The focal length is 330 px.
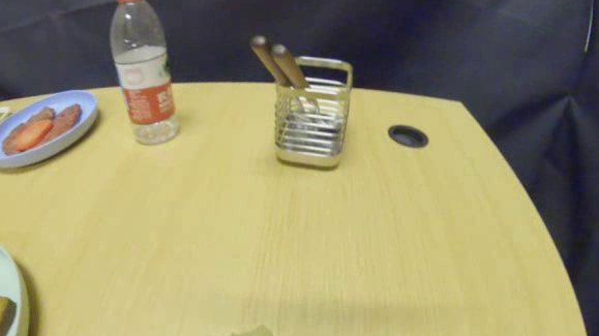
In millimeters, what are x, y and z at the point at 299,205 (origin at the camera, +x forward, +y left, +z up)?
(317, 0, -41)

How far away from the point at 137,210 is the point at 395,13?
1.982 ft

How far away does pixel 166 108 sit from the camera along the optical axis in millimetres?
380

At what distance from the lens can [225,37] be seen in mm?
613

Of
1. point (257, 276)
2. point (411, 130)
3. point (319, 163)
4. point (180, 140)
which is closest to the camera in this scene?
point (257, 276)

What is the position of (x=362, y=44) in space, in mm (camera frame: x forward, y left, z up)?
(624, -132, 287)

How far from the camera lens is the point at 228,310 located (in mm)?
216

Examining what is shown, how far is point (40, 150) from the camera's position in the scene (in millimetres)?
338

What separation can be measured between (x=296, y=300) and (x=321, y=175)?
6.59 inches

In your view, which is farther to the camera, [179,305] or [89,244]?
[89,244]

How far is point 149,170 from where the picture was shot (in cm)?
35.1

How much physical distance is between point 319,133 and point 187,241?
18.6cm

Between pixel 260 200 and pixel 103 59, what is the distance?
590 millimetres

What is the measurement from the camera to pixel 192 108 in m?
0.48

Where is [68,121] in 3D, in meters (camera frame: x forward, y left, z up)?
(0.415, 0.344, 0.094)

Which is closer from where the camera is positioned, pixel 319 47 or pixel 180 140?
pixel 180 140

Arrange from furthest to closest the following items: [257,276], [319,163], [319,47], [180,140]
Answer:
[319,47]
[180,140]
[319,163]
[257,276]

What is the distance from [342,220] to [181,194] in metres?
0.16

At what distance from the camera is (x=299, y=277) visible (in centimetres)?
24.6

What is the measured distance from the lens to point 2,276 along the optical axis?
7.56 inches

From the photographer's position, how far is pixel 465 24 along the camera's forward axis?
566mm

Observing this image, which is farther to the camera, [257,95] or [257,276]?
[257,95]

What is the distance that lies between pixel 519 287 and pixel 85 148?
0.55 meters
